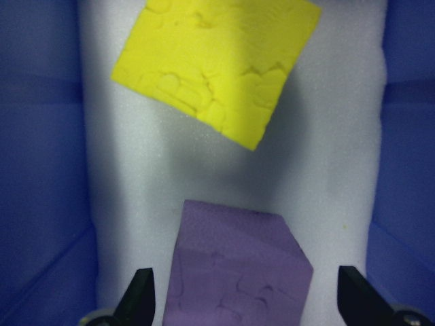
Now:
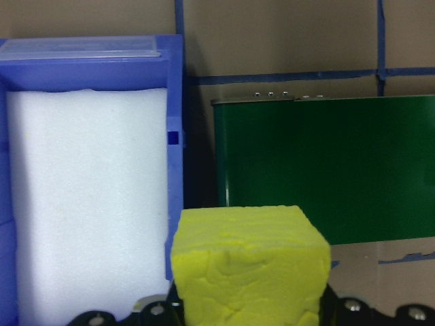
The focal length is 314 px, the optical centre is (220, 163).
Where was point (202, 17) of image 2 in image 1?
out of view
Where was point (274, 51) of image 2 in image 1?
out of view
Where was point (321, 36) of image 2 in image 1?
out of view
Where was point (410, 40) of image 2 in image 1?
out of view
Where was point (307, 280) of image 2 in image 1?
moved
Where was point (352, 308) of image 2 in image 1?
on the gripper
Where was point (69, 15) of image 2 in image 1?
out of view
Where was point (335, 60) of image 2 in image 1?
out of view
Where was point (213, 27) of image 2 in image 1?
out of view
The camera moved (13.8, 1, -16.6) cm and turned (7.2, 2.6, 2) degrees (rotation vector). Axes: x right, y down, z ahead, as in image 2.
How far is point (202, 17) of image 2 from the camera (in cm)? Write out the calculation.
Same point in image 1: out of view, so can't triangulate
Depth ≈ 37.6 cm
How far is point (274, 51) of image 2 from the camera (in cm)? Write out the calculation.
Same point in image 1: out of view, so can't triangulate
Depth ≈ 38.3 cm
